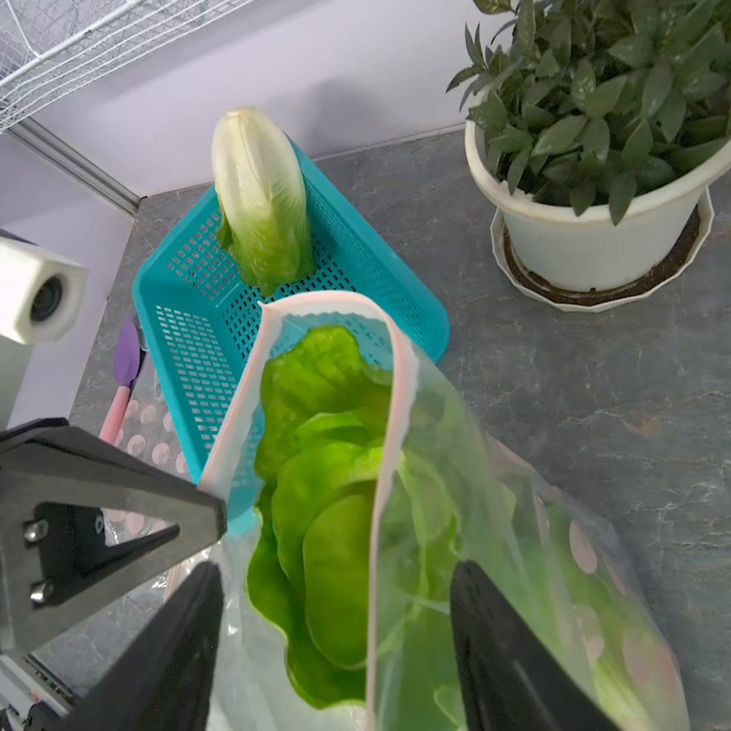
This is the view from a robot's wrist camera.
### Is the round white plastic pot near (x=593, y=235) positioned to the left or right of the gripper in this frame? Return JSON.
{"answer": "right"}

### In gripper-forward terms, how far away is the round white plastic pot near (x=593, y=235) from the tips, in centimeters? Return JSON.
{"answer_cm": 21.0}

